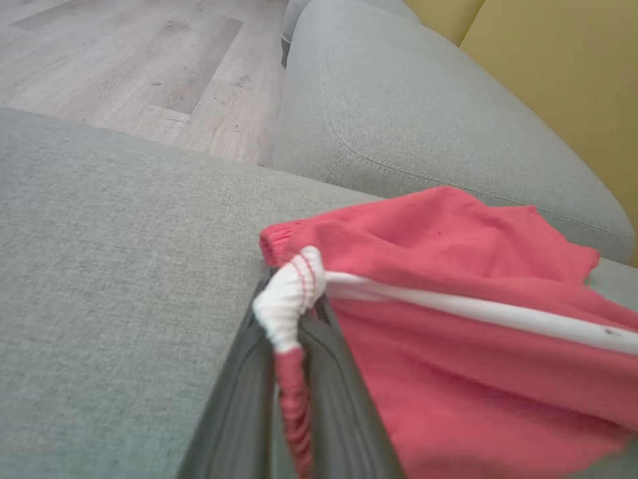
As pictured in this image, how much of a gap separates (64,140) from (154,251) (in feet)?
0.416

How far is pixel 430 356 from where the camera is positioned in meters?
0.125

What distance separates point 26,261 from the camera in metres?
0.131

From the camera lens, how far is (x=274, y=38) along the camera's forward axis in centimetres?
177.9

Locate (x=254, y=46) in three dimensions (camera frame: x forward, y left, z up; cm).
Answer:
(159.3, 31.6, 95.1)

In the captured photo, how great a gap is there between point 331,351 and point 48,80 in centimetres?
122.4

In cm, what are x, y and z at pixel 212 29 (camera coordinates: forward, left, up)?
(158.1, 52.7, 104.1)

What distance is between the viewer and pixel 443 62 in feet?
2.586

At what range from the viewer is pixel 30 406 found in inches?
3.75

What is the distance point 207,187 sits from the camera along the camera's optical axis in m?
0.212

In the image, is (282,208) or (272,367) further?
(282,208)

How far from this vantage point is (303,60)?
756mm

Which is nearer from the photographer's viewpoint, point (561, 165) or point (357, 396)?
point (357, 396)

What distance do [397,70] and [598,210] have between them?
392 millimetres

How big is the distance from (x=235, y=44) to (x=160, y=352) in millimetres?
1753

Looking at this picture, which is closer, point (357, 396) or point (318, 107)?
point (357, 396)

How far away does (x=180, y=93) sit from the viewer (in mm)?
1045

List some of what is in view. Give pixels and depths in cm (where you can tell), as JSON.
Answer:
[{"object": "sofa cushion", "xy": [429, 120], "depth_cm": 48.5}, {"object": "wooden floor", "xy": [130, 60], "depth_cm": 110.2}, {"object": "band", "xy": [290, 293]}, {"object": "yellow wall", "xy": [629, 100], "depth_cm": 65.5}]
